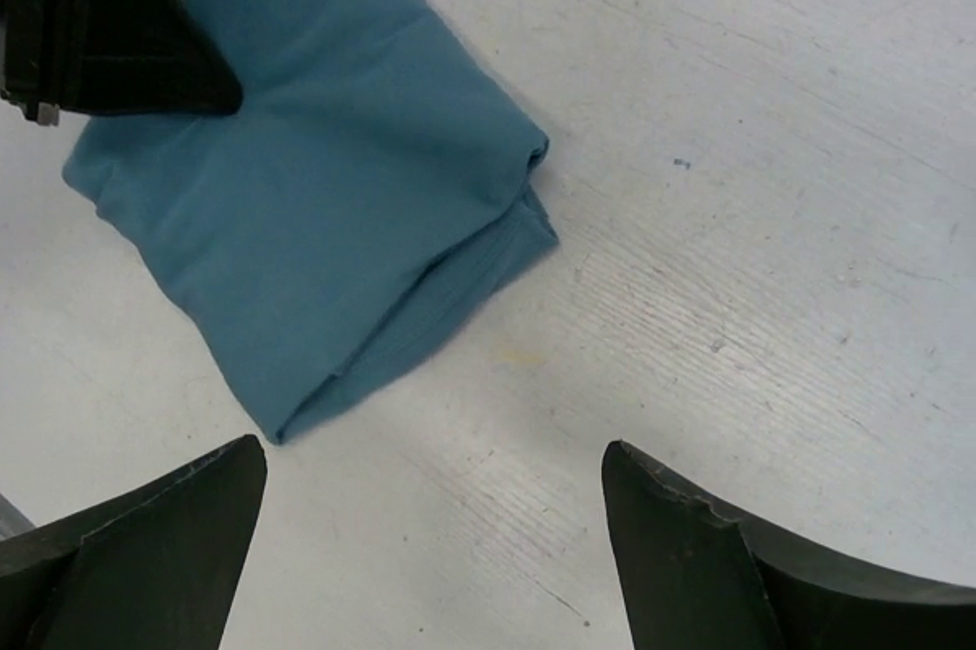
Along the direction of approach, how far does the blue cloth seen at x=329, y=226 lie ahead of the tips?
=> roughly 16.6 cm
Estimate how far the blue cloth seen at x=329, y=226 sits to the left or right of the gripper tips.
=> 5.5 cm to the left
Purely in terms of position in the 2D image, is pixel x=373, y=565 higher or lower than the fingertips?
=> lower
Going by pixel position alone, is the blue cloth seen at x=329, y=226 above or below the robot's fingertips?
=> above
